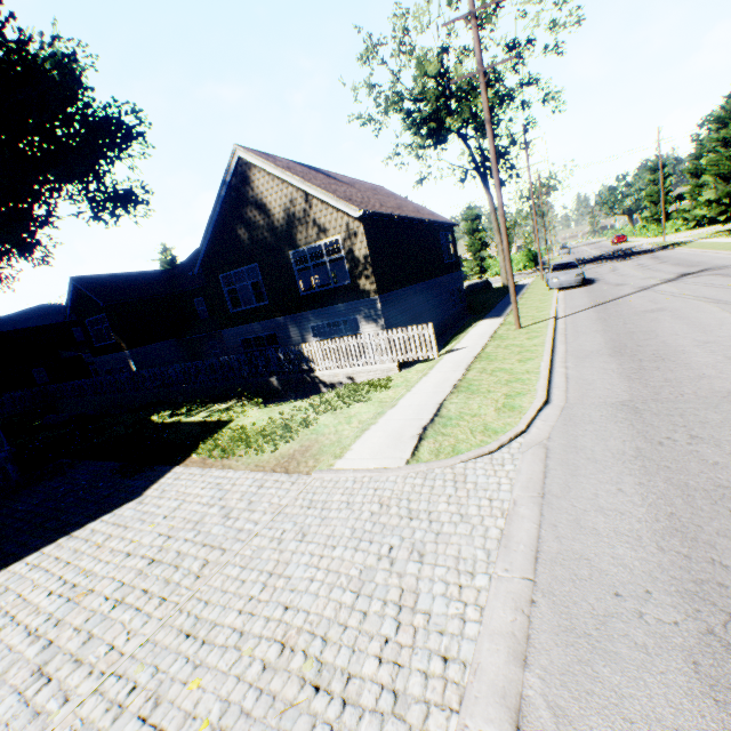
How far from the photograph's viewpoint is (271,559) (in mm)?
4586

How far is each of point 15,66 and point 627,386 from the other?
34.1m

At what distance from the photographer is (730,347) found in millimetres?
7793

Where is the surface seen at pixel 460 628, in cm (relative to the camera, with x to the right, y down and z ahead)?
(82, 226, 314)

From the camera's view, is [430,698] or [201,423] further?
[201,423]

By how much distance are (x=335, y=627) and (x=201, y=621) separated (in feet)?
5.14

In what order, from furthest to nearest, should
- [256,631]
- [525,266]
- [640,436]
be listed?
[525,266] → [640,436] → [256,631]

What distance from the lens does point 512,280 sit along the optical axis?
1367 cm

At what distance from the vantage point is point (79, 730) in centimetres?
307

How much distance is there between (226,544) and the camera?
16.9 ft

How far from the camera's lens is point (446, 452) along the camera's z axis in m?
6.03

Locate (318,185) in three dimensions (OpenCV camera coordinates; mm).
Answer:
(-2038, -7733, 15711)

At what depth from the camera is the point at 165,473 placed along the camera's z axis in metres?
8.31

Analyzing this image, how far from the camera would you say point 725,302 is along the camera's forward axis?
11367 mm

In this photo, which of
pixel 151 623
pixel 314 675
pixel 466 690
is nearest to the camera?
pixel 466 690

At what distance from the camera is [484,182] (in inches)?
1299

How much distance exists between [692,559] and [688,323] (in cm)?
953

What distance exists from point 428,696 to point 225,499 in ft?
15.6

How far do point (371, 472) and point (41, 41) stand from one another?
33187 millimetres

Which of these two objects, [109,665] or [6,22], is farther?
[6,22]

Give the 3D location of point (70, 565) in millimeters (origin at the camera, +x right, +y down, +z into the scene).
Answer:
(-4475, 3038, 5539)

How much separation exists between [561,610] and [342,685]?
1908mm

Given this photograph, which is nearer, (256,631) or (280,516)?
(256,631)
